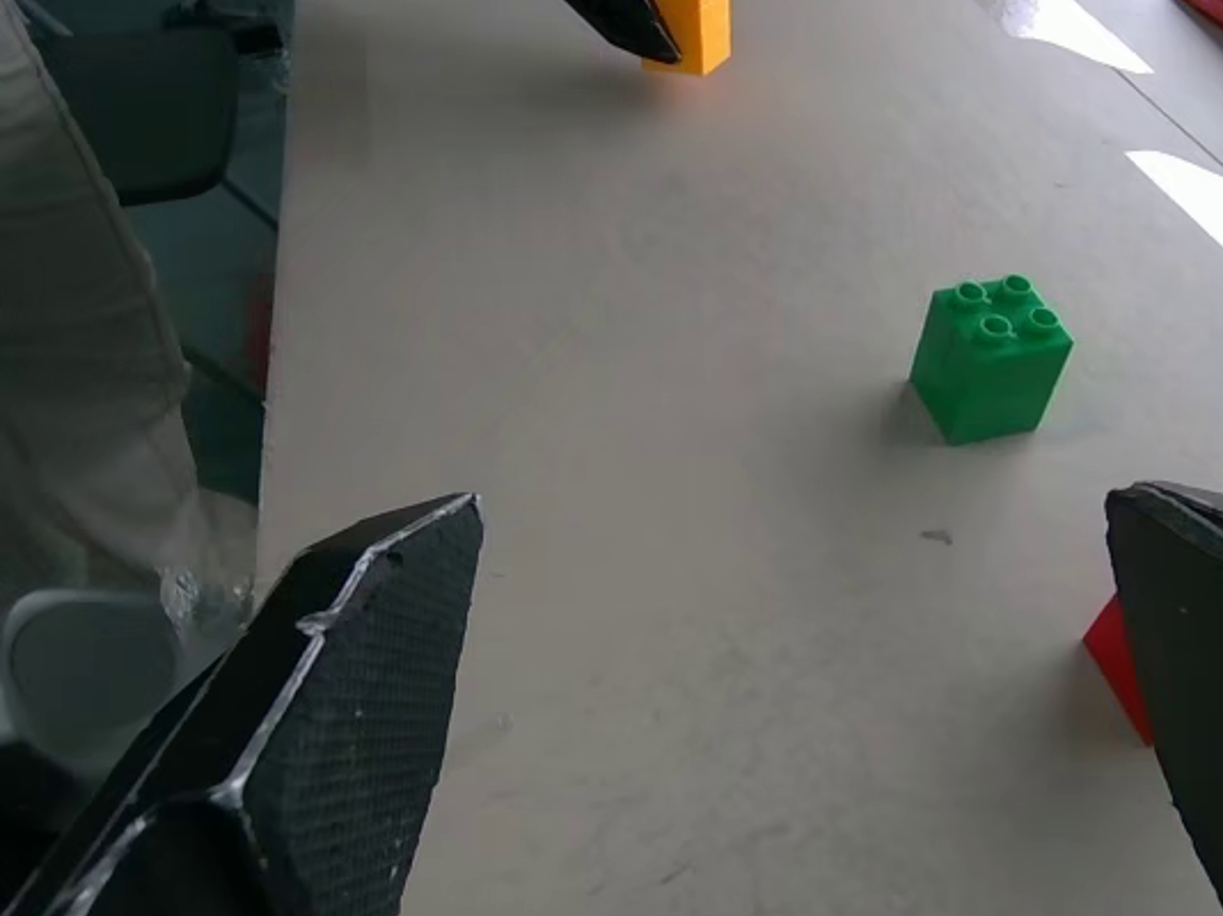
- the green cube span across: 5 centimeters.
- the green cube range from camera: 25 centimeters.
